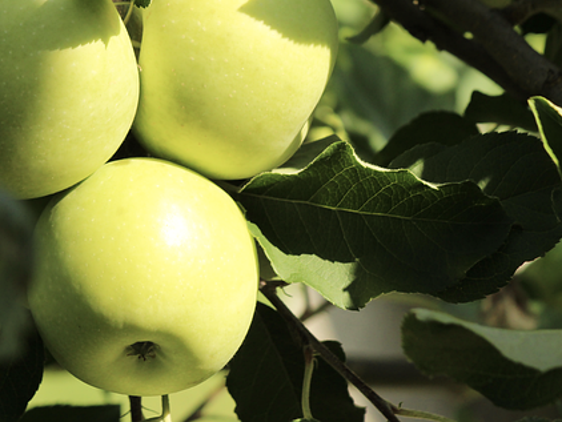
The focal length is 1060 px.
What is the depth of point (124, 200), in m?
0.312
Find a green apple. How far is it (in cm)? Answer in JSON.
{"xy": [12, 65], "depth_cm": 28.9}
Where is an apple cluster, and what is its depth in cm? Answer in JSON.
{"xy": [84, 96], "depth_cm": 29.7}
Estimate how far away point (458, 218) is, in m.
0.323
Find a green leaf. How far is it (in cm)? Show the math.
Position in the image: (369, 228)
Endpoints: (247, 214), (502, 238)
Size in pixels = √((502 − 247)² + (238 − 214)²) = 256 px
Real size ≈ 8.0 cm
Distance from the camera = focal length × real size ÷ size in pixels = 1060 × 8.0 ÷ 256 = 33.1 cm
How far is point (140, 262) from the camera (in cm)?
30.2
